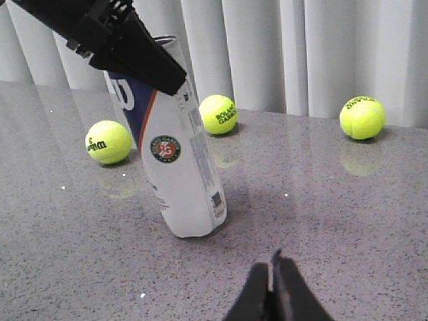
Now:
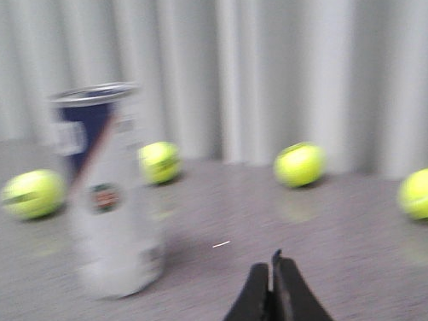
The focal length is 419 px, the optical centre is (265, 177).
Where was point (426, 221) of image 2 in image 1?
out of view
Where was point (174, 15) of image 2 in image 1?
out of view
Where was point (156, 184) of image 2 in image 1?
[215, 136]
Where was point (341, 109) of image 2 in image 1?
[410, 58]
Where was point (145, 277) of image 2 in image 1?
[212, 224]
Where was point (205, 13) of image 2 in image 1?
out of view
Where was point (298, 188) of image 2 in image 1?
[361, 141]
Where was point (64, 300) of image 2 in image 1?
[140, 242]
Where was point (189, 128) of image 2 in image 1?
[248, 79]
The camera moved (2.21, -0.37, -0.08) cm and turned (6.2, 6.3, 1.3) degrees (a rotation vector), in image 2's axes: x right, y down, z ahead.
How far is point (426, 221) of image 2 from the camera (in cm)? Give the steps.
Match in image 1: out of view, so can't triangulate
Depth ≈ 54.7 cm
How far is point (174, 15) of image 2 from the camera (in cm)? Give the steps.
Match in image 1: out of view, so can't triangulate
Depth ≈ 71.6 cm
